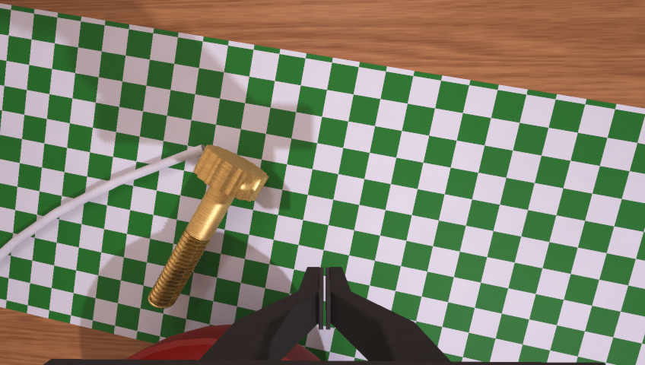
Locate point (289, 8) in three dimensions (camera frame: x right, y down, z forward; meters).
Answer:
(-0.021, -0.109, 0.159)

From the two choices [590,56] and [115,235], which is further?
[115,235]

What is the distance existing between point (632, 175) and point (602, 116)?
0.04 meters

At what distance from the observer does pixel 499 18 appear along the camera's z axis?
5.93 inches

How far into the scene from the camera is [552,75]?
0.494ft

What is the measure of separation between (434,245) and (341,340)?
0.09 metres

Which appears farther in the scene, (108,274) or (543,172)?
(108,274)

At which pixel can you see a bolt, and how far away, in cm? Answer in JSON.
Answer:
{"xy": [207, 217], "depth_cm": 14.2}

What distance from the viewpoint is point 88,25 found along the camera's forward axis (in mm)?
167

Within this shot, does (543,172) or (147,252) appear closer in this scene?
(543,172)

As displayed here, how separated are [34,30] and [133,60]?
0.07 metres

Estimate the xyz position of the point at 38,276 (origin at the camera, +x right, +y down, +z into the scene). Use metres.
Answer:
(-0.205, 0.068, 0.182)

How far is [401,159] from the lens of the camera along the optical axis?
15.9 centimetres

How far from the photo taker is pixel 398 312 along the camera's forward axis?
0.542 feet

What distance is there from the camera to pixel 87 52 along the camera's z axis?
16.9cm

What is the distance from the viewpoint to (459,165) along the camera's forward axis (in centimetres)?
15.7

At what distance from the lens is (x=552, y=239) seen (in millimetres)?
156

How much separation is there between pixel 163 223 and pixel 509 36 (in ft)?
0.82
